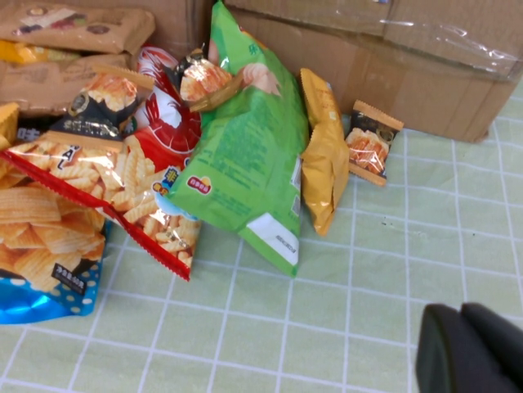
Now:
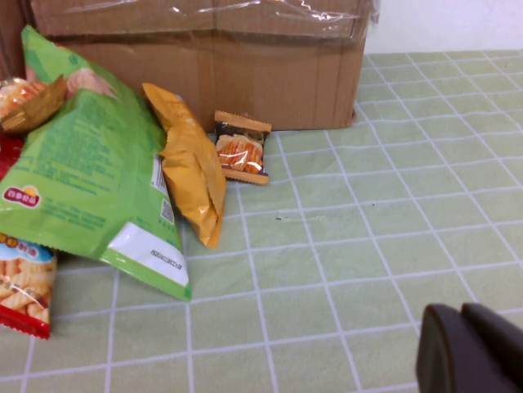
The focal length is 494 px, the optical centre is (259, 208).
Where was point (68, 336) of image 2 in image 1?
[200, 278]
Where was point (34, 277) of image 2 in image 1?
[187, 231]
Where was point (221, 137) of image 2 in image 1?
[354, 129]
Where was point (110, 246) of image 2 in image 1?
[248, 226]
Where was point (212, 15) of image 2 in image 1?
[383, 26]
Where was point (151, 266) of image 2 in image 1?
[273, 247]
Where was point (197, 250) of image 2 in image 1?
[309, 233]
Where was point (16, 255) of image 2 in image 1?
[179, 213]
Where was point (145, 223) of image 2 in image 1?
[278, 215]
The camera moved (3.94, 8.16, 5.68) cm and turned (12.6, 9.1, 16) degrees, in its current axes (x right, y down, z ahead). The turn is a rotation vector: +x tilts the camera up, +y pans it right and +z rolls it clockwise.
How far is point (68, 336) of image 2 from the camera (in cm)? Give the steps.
Same point in image 1: (200, 278)
Lens distortion: small
Corrected for the turn = (200, 278) rotated by (-12.6, -9.1, -16) degrees = (153, 424)
Shift in y = 424 − 336 = 88 px
Pixels from centre = 424 − 208 = 216 px
Depth = (focal length × move down − pixels from centre × move ahead) ÷ shift = (494 × 8.16 − 216 × 5.68) ÷ 88 = (4031.04 − 1226.88) ÷ 88 = 2804.16 ÷ 88 = 31.9 cm
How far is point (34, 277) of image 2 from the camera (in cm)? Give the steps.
Same point in image 1: (187, 231)
Lens distortion: small
Corrected for the turn = (187, 231) rotated by (-12.6, -9.1, -16) degrees = (126, 377)
Shift in y = 377 − 277 = 100 px
Pixels from centre = 377 − 208 = 169 px
Depth = (focal length × move down − pixels from centre × move ahead) ÷ shift = (494 × 8.16 − 169 × 5.68) ÷ 100 = (4031.04 − 959.92) ÷ 100 = 3071.12 ÷ 100 = 30.7 cm
